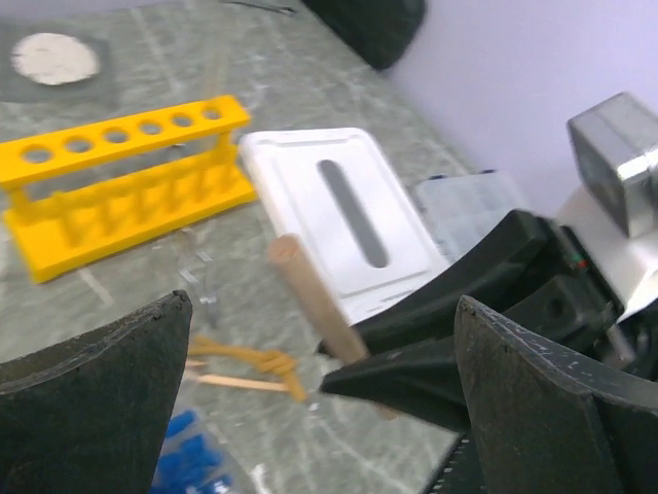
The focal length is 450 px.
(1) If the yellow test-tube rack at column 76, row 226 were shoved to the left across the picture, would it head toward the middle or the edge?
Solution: the edge
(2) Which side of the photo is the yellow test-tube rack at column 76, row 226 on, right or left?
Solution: left
